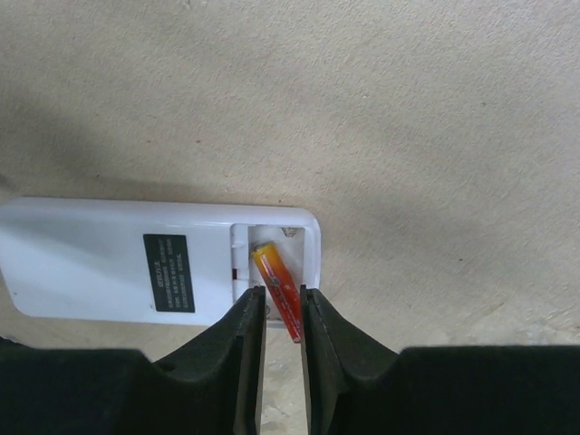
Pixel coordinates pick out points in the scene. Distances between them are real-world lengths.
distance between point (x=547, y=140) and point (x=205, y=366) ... 15 centimeters.
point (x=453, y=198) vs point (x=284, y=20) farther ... Point (x=453, y=198).
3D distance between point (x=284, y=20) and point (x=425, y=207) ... 9 centimeters.
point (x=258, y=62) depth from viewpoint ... 14 centimeters.
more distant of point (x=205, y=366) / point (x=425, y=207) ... Point (x=425, y=207).
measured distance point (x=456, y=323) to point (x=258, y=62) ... 14 centimeters.
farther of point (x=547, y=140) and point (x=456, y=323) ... Point (x=456, y=323).
